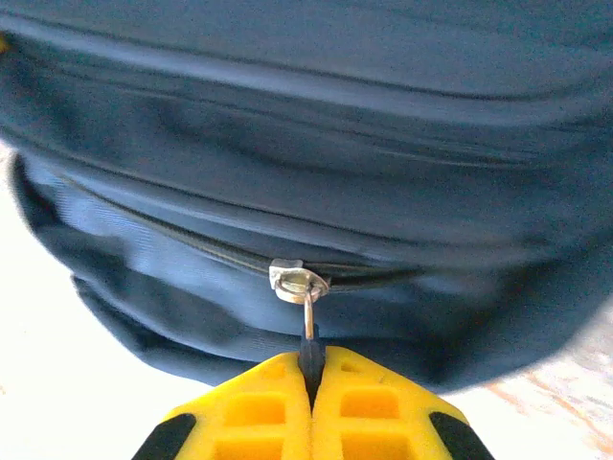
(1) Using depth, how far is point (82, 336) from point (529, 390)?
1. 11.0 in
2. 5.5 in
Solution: 1
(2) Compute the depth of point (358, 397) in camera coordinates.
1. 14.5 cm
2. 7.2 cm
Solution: 2
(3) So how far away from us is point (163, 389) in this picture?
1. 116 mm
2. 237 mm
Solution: 2
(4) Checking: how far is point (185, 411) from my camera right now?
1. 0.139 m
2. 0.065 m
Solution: 2
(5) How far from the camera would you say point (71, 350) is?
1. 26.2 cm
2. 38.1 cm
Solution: 1
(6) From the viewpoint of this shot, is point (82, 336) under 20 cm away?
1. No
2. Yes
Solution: 1
